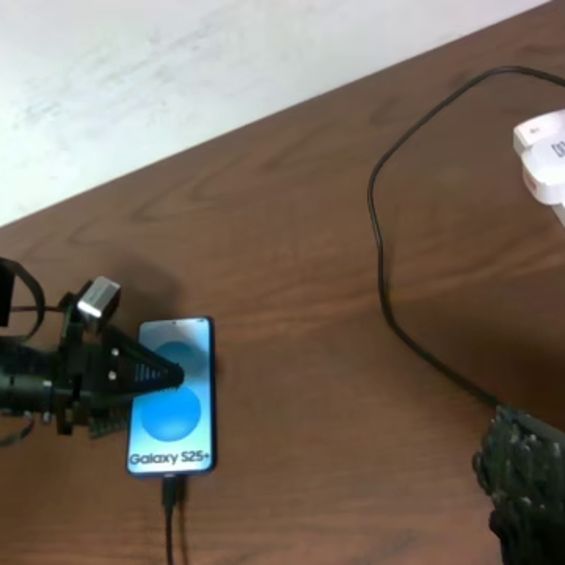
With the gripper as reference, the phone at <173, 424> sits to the left.
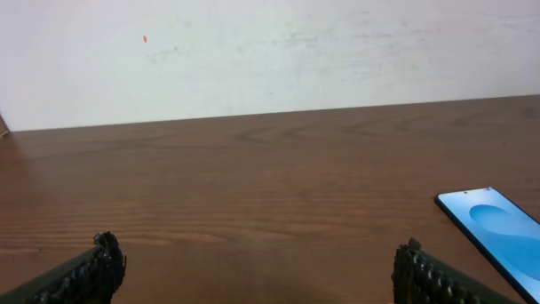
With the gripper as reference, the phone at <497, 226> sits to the right.
